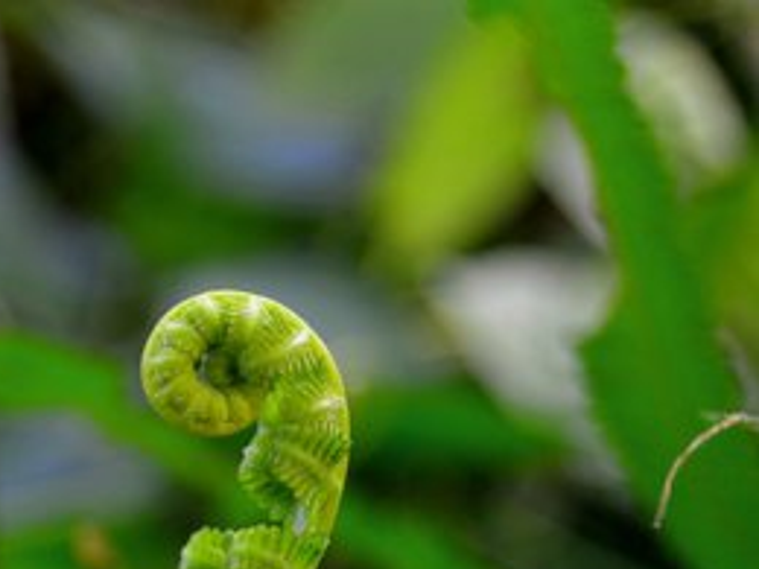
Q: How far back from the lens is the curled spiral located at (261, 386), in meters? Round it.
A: 0.28
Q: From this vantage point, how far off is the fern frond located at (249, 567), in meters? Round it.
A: 0.27
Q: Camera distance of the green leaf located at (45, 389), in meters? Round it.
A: 0.48
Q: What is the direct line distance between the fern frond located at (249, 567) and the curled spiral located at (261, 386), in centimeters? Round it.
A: 2
